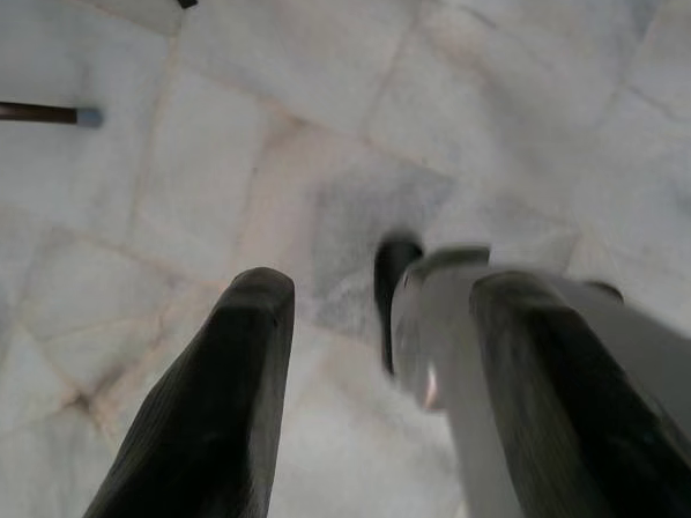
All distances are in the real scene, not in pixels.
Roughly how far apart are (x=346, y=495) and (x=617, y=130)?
598 millimetres

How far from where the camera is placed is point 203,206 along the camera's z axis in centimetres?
62.4

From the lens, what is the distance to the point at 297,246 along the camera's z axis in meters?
0.620

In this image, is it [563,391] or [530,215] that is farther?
[530,215]

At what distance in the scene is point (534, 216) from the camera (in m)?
0.603

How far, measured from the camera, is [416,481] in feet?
2.068

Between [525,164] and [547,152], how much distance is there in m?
0.032

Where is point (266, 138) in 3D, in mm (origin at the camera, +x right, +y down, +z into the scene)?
(-103, -156, 613)

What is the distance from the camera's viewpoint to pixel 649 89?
0.586m

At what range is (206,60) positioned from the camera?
61.0 cm

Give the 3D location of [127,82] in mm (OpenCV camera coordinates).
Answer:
(-285, -231, 618)

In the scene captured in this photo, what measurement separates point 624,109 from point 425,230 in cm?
29.4

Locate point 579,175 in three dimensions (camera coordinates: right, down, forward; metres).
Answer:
(0.300, -0.107, 0.597)

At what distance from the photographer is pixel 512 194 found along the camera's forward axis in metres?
0.603

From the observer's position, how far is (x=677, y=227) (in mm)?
595

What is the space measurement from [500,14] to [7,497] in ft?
3.056

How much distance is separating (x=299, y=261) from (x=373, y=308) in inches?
4.51

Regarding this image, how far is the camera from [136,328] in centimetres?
64.0

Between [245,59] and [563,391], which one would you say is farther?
[245,59]

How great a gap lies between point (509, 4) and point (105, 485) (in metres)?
0.677
